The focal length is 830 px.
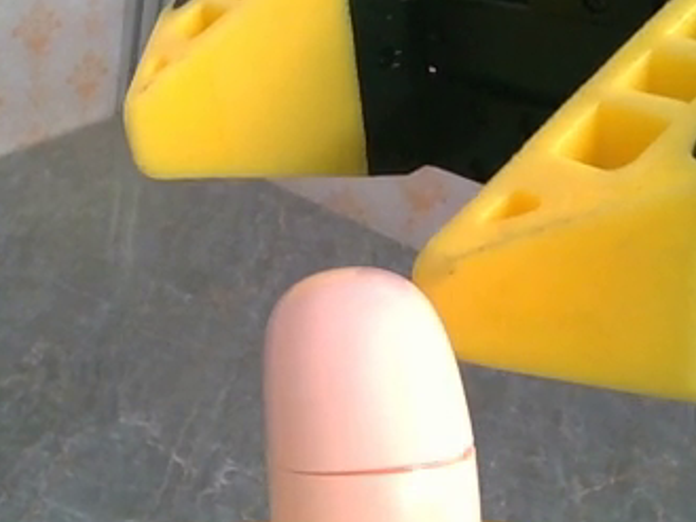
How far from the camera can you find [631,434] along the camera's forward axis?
0.630m

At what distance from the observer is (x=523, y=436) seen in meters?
0.597

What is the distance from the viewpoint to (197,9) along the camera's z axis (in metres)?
0.173

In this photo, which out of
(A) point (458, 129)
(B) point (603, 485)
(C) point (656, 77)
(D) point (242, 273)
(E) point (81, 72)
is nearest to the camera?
(C) point (656, 77)

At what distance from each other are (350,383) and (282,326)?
0.012 m

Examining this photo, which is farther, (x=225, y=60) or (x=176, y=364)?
(x=176, y=364)

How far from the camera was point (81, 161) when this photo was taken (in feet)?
2.578

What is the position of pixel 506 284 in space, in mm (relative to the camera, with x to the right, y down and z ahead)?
(19, 3, 98)

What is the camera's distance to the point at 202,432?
52.8 cm

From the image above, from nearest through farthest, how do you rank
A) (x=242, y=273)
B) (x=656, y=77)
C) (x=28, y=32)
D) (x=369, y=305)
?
(x=369, y=305), (x=656, y=77), (x=242, y=273), (x=28, y=32)

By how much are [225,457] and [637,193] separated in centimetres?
45.6

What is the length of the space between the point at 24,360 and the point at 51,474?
0.101m

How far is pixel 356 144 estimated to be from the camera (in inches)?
7.70

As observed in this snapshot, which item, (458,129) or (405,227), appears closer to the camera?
(458,129)

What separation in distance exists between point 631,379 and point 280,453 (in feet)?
0.162

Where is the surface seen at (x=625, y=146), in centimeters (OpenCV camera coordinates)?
(3.4, -1.4, 10.3)

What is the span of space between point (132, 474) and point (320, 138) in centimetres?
35.7

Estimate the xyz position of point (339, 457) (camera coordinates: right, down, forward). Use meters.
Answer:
(-0.001, 0.017, 0.073)

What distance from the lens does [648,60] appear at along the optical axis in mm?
106

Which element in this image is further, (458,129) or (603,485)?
(603,485)

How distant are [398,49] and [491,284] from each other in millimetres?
109

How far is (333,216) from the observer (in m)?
0.809

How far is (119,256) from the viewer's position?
2.196 feet
